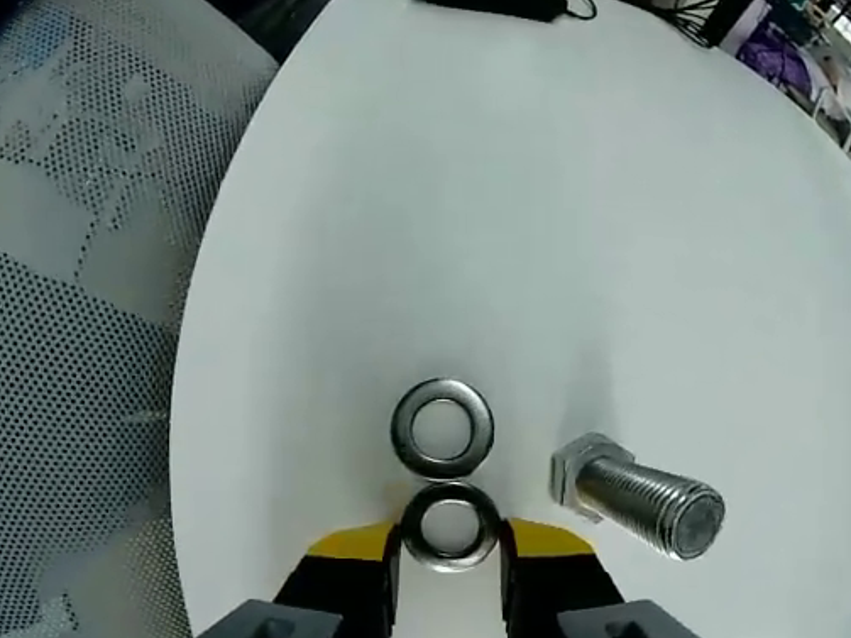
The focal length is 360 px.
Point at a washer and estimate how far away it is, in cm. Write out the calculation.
Pixel: (437, 390)
Endpoints: (391, 429), (493, 429)
Size in the image = 493 - 391 = 102 px
True size ≈ 3.7 cm
Distance = focal length × true size / size in the image = 360 × 3.7 / 102 = 13.1 cm
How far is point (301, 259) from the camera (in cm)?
13.6
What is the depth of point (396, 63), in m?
0.149
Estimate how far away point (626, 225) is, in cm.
13.7
